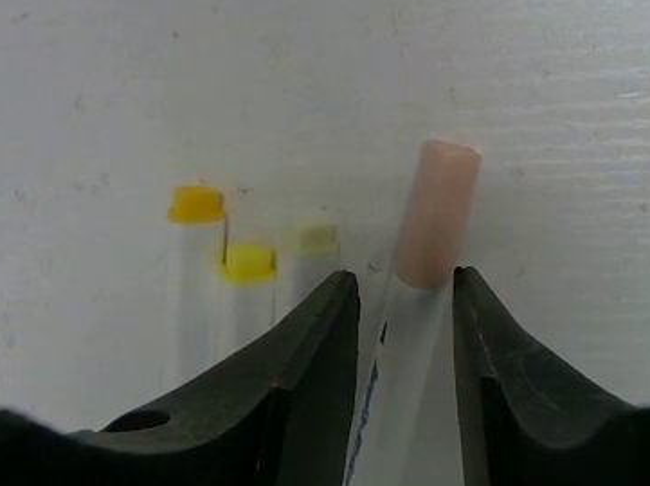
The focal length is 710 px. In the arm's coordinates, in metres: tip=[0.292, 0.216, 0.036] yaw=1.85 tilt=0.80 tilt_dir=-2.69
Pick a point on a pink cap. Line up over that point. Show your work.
Pink cap: pixel (436, 218)
Where the gripper would land: (412, 277)
Gap right in the image: about 0.006 m
Gap up in the image: about 0.013 m
Image right, in the arm's axes = (cos(yaw), sin(yaw)) = (cos(1.85), sin(1.85)) = (-0.276, 0.961)
Image up, in the arm's axes = (-sin(yaw), cos(yaw)) = (-0.961, -0.276)
Move = gap right * image right + gap up * image up = 0.006 * (-0.276, 0.961) + 0.013 * (-0.961, -0.276) = (-0.014, 0.002) m
Target = tip + move = (0.292, 0.216) + (-0.014, 0.002) = (0.278, 0.218) m
Distance to move = sqrt((-0.014)^2 + 0.002^2) = 0.014 m
Lined up to begin with (within 0.02 m)? 0.014 < 0.02, so yes
